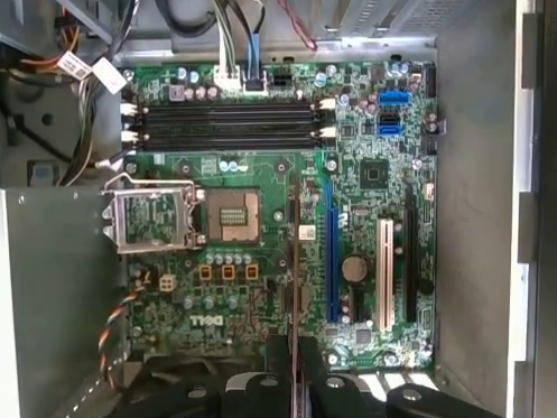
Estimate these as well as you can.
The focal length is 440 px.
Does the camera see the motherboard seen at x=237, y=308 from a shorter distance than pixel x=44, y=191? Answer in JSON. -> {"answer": false}
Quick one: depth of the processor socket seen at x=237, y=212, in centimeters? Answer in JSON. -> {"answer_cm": 34.8}
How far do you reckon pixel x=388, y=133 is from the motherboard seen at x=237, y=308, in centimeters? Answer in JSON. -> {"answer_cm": 18.0}
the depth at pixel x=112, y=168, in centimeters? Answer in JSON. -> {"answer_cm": 34.6}
